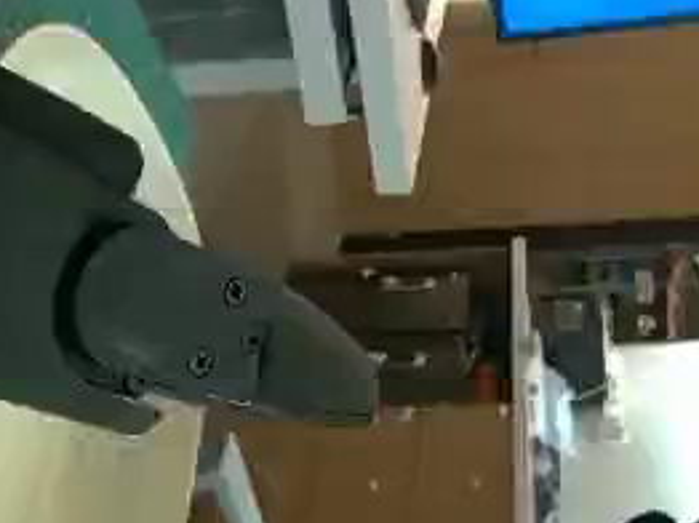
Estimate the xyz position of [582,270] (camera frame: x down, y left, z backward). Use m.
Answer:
(0.025, -0.752, -3.394)

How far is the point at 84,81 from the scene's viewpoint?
407 millimetres

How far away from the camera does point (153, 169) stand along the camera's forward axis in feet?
1.51

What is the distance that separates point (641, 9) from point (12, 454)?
1.18 metres

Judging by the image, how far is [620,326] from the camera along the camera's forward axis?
336.2cm

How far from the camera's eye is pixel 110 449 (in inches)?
18.60

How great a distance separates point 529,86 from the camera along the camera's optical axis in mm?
3470

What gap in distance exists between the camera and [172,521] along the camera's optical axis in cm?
46.6

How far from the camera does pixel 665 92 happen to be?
3359mm

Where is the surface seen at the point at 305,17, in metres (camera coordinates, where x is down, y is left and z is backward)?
(-0.328, 0.059, -1.380)

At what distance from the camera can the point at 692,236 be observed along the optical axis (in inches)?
131.27

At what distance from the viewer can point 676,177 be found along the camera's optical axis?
3321 millimetres

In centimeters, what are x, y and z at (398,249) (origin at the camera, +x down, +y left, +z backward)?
(-4.7, -16.7, -356.3)
